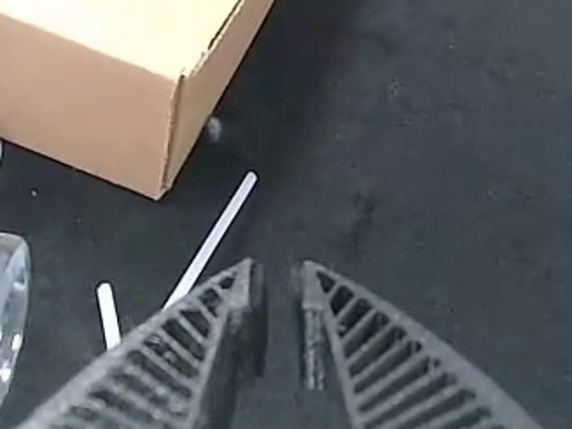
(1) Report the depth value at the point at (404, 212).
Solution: Roughly 0.235 meters from the viewpoint.
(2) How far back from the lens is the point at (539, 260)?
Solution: 0.235 meters, roughly.
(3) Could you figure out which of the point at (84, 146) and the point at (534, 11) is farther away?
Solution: The point at (534, 11), I'd say.
